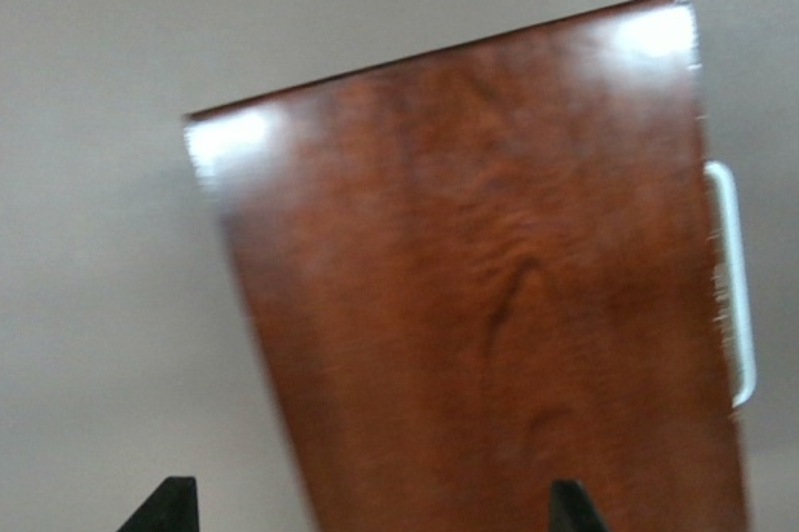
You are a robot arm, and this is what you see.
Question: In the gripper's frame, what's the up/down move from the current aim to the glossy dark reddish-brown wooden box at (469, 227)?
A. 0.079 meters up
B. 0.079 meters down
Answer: A

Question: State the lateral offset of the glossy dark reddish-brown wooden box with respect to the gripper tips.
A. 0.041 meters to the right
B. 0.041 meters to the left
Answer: A

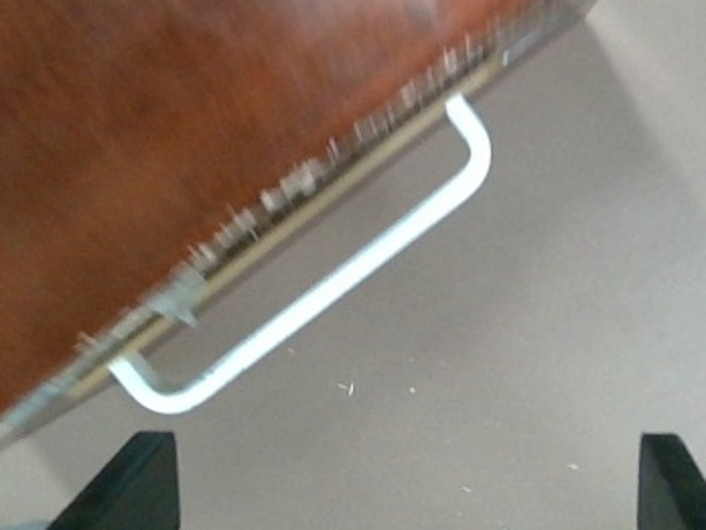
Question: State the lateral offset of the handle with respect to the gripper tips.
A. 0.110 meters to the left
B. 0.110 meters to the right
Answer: A

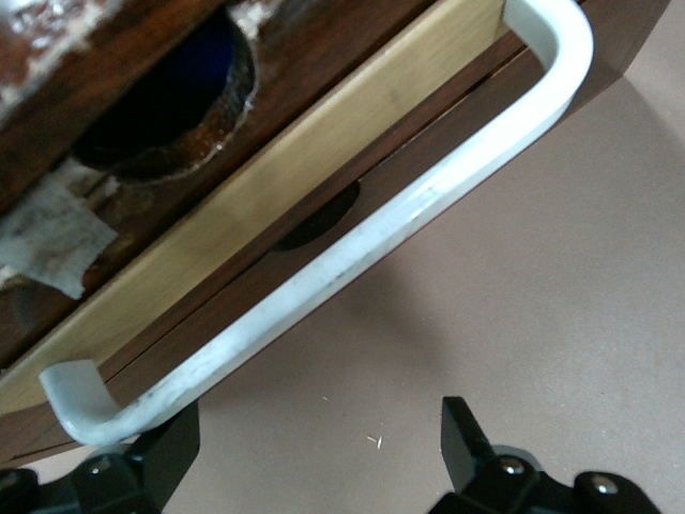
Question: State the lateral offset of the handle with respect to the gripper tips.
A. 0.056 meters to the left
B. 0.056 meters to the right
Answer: B

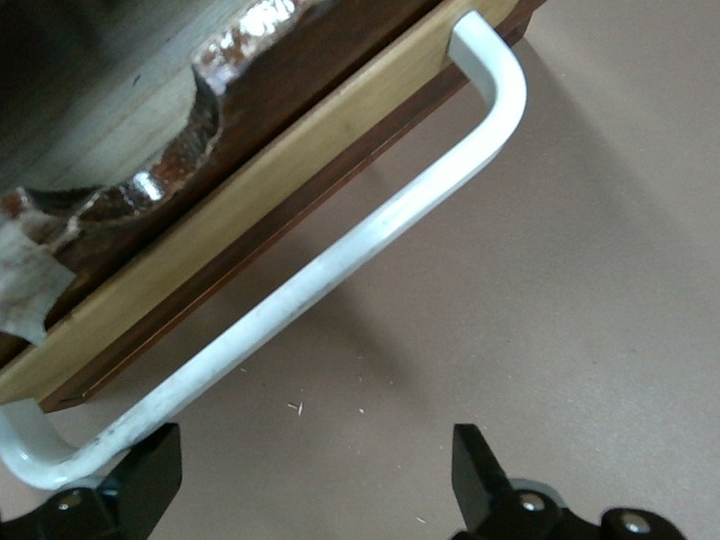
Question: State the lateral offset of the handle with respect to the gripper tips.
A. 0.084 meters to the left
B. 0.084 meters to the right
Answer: A

